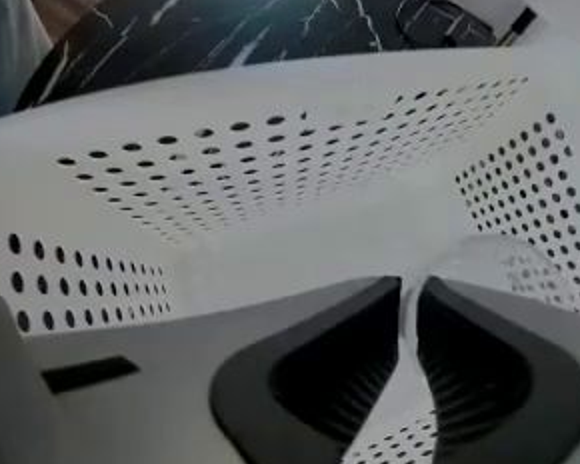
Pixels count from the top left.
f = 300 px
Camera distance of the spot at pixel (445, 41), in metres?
About 0.370 metres.

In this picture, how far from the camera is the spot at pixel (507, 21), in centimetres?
About 102.0 centimetres.

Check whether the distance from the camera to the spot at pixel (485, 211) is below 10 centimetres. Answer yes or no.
No.

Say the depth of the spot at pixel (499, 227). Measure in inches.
About 10.1 inches.

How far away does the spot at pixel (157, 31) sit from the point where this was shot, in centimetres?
About 35.9 centimetres.

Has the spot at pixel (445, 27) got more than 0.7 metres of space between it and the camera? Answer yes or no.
No.

